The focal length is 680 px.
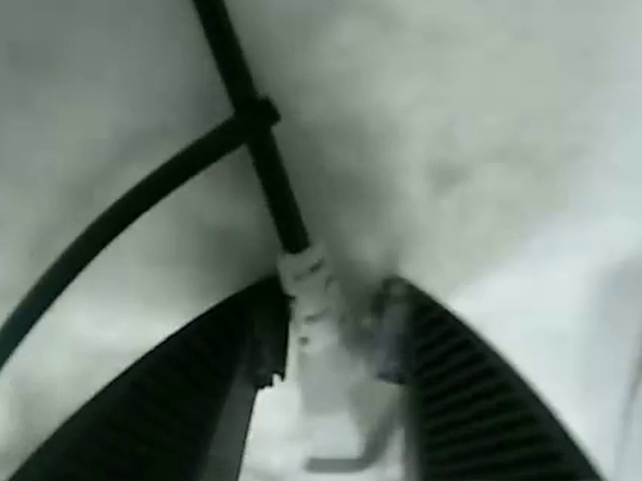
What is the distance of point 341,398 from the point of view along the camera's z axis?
12.1 centimetres

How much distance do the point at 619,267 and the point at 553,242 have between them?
0.56 inches

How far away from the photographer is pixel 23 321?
0.100 m

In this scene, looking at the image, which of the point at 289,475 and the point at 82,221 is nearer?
the point at 82,221

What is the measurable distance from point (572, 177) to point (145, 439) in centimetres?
7.6

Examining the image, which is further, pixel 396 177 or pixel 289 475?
pixel 289 475

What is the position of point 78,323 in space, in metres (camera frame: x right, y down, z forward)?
(-0.038, 0.013, 0.109)

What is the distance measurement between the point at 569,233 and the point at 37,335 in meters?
0.088

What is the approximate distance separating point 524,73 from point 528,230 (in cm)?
2.6

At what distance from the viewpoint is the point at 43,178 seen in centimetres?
9.9

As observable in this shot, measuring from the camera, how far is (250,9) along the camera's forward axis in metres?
0.093

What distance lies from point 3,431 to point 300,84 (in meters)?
0.074

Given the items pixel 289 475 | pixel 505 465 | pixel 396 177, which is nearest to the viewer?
pixel 505 465

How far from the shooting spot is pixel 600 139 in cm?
10.9

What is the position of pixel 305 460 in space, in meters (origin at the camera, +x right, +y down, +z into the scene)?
(-0.003, 0.040, 0.128)

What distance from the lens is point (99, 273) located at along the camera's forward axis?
0.106 meters

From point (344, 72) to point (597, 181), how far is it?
0.153 ft

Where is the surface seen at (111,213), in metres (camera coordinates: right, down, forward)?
(-0.029, -0.004, 0.097)

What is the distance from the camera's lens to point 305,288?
11.1 centimetres

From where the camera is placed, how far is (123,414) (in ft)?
0.311

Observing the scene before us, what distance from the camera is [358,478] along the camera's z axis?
128 mm

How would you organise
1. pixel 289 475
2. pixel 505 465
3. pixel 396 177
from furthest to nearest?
pixel 289 475, pixel 396 177, pixel 505 465

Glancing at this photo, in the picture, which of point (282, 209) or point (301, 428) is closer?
point (282, 209)
